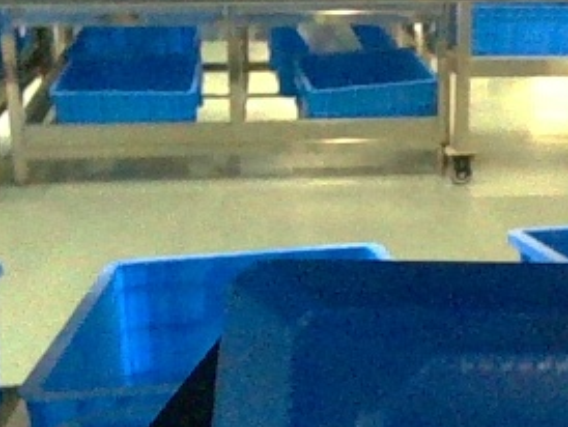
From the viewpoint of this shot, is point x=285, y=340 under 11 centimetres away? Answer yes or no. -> Yes.
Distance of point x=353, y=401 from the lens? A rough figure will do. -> About 6 centimetres.
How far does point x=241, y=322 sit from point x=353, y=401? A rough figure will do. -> About 1 centimetre.
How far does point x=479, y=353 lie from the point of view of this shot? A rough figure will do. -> About 6 centimetres.
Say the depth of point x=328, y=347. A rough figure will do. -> About 6 centimetres.
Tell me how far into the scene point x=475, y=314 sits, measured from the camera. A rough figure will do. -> About 7 centimetres.
